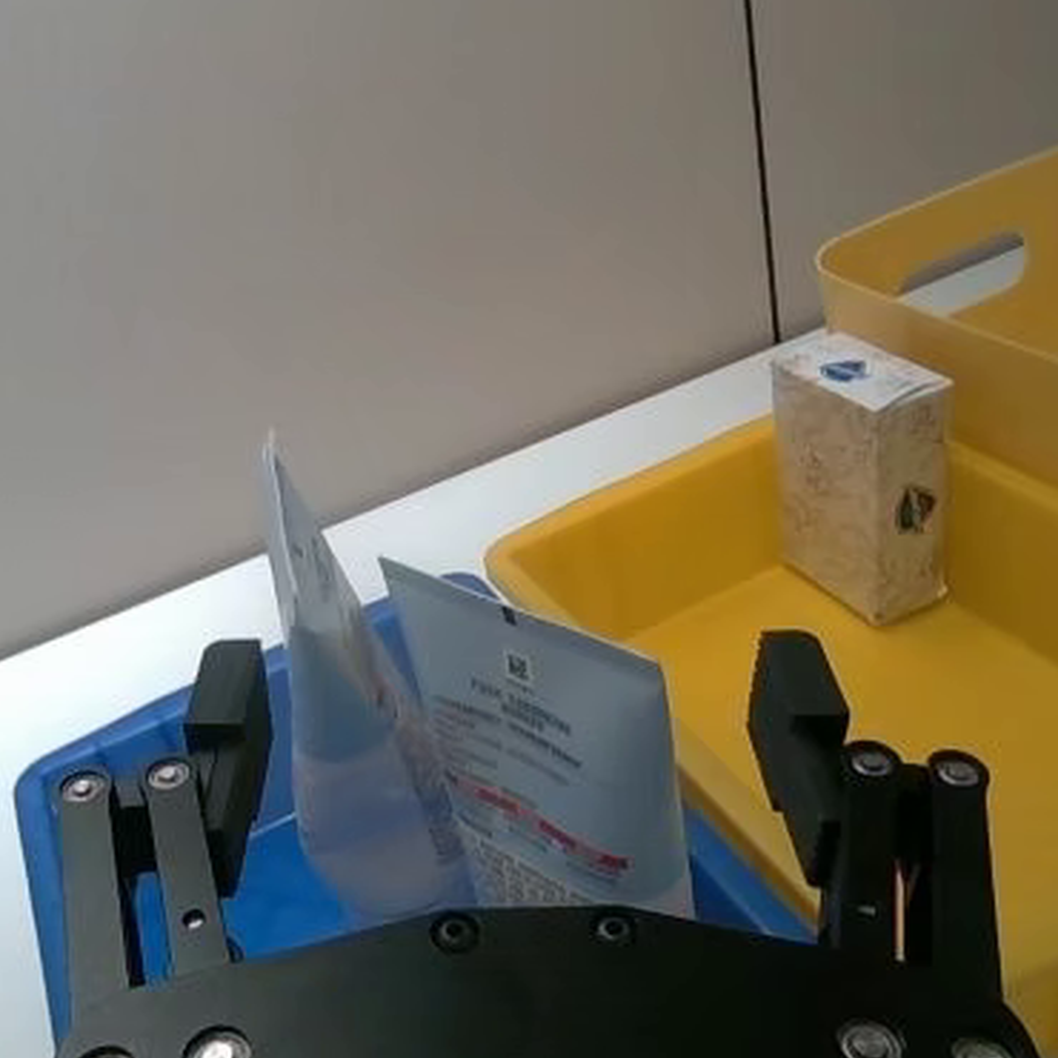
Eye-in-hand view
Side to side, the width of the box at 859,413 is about 63 mm.
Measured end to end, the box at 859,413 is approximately 108 mm.
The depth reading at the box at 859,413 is 404 mm.
